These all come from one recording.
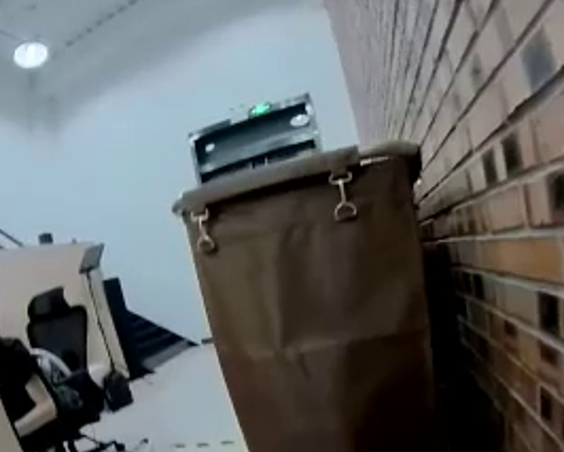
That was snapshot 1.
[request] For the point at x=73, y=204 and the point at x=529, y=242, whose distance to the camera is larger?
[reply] the point at x=73, y=204
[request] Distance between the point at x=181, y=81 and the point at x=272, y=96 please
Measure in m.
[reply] approx. 1.48 m
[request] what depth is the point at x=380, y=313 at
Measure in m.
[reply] approx. 0.42 m
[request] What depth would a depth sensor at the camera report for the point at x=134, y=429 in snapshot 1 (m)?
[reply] approx. 2.04 m
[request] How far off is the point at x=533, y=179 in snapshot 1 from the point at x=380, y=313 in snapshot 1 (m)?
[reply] approx. 0.26 m
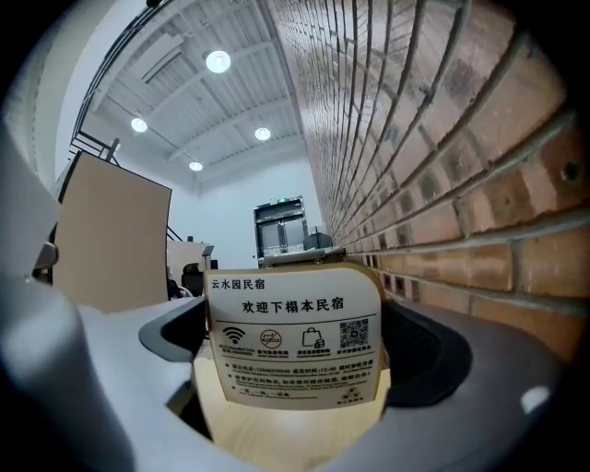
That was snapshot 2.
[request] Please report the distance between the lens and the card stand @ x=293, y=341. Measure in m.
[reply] approx. 0.07 m
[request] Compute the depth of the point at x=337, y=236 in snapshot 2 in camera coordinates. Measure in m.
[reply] approx. 1.33 m
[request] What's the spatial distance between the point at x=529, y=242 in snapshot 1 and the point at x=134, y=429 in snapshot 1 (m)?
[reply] approx. 2.70 m
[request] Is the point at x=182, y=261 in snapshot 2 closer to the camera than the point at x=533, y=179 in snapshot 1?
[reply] no
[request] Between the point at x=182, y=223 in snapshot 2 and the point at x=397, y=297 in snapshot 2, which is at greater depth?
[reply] the point at x=182, y=223 in snapshot 2
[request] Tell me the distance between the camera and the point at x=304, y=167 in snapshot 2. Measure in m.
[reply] approx. 4.81 m
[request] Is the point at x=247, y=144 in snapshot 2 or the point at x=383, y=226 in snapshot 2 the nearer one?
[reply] the point at x=383, y=226 in snapshot 2
